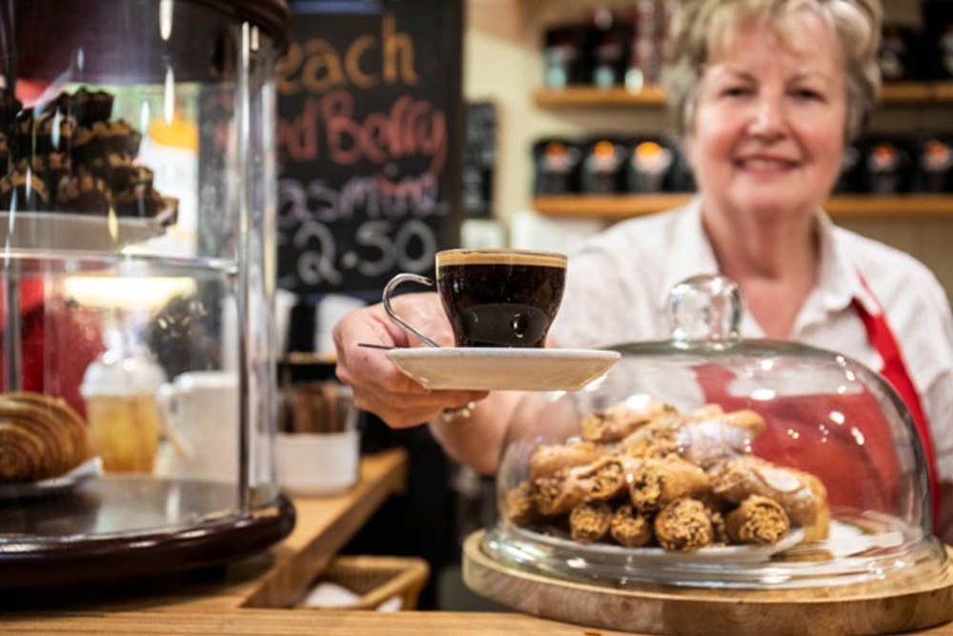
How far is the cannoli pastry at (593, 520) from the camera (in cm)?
99.8
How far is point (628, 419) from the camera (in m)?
1.081
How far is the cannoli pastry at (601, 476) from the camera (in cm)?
99.9
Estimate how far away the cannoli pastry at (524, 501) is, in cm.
110.3
